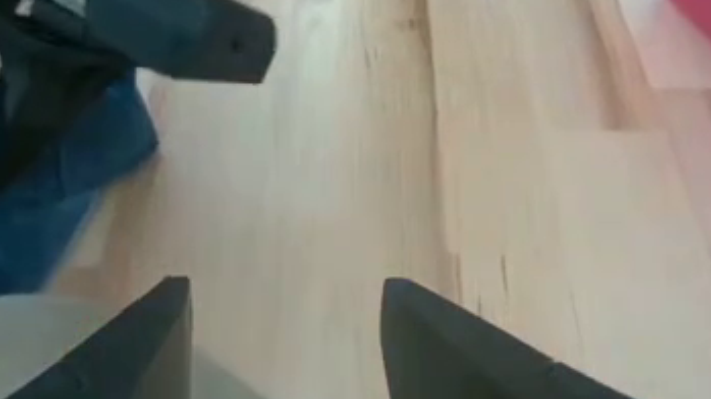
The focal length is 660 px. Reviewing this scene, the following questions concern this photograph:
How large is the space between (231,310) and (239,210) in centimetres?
4.7

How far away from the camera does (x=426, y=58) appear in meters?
0.330

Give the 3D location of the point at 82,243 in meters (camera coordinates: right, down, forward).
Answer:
(-0.114, 0.018, 0.261)

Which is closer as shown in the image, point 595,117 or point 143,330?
point 143,330

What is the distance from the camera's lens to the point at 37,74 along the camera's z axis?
7.56 inches

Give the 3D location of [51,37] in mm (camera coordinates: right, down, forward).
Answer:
(-87, -47, 176)

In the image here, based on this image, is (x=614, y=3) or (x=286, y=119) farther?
(x=614, y=3)

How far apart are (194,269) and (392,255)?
0.077 meters

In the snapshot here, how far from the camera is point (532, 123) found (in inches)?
11.99

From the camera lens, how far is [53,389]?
0.203 ft

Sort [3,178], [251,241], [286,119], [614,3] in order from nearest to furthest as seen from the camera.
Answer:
1. [3,178]
2. [251,241]
3. [286,119]
4. [614,3]

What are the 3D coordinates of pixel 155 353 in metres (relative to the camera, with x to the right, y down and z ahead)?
(-0.023, 0.018, 0.072)

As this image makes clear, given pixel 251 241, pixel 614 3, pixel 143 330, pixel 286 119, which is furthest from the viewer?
pixel 614 3

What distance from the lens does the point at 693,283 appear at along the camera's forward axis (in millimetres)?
257

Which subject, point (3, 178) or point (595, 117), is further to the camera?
point (595, 117)

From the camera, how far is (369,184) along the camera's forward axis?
0.283 metres

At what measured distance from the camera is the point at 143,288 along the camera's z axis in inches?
9.80

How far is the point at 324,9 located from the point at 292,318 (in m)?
0.183

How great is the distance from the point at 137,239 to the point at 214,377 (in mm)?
71

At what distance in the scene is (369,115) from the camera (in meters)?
0.307

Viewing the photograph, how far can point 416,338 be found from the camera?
0.310 ft

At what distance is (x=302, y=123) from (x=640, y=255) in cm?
14.5

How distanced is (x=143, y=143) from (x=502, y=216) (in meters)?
0.151
